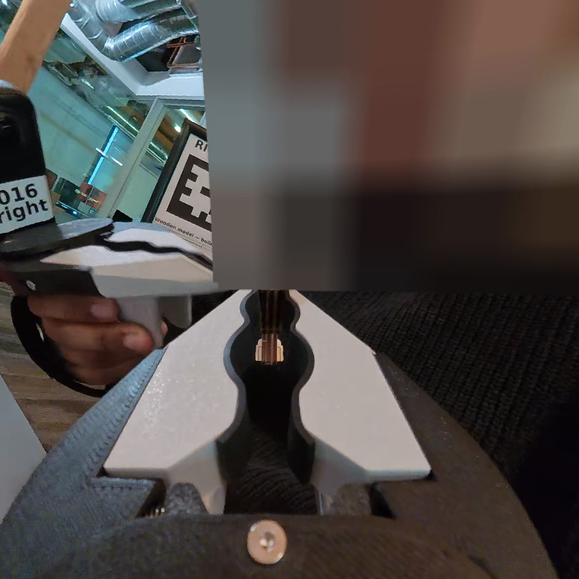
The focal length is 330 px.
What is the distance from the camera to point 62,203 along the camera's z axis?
4.69 meters

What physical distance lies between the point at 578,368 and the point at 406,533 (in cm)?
21.6

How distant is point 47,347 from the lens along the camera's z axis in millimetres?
212

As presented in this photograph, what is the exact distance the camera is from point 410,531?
49 millimetres

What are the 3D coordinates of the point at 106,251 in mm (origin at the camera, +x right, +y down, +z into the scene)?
(-100, -20, 177)

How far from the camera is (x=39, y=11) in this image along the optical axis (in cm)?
213.0

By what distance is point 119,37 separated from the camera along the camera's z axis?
3.30 meters

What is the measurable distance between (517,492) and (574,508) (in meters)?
0.03

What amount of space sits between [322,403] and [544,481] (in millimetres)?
192

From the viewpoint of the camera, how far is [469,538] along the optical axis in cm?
5.2

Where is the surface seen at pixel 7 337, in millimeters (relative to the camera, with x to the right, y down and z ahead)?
(-1714, 301, 1886)

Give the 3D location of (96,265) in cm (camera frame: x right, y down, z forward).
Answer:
(-9.4, -1.1, 15.7)

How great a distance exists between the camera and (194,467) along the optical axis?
0.201ft

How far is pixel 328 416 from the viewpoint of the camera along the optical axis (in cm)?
7.3

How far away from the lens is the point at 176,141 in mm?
815
